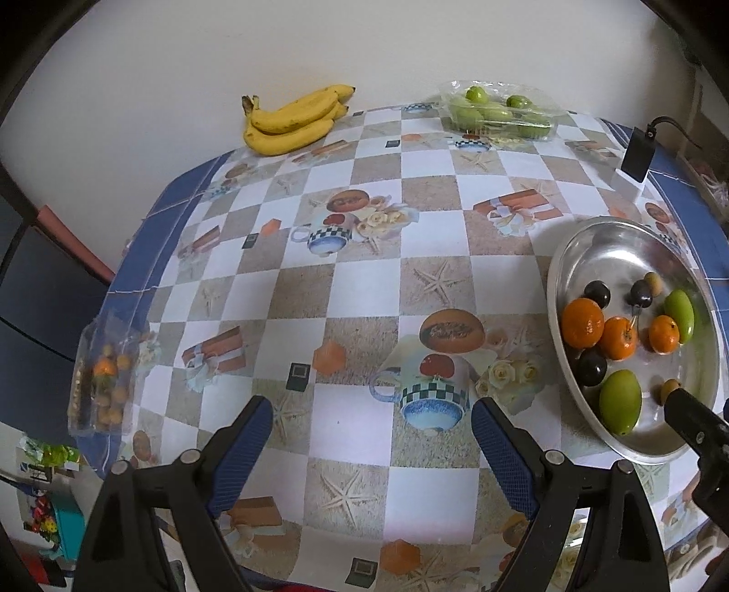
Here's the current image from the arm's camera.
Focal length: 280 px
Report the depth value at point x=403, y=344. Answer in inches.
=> Around 8.8 inches
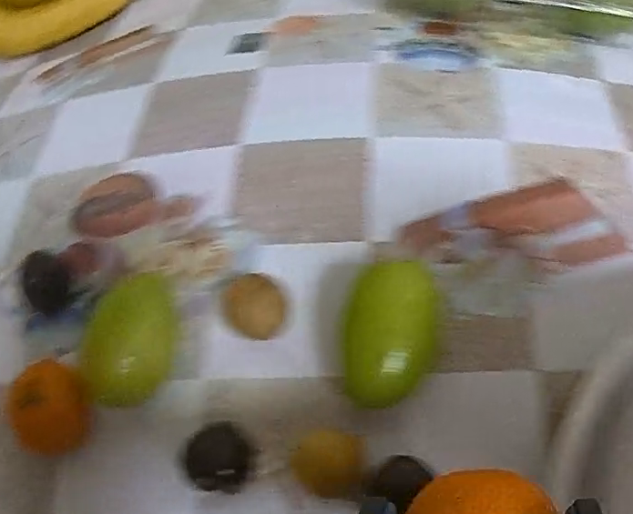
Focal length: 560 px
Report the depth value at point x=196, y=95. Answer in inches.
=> Around 12.2 inches
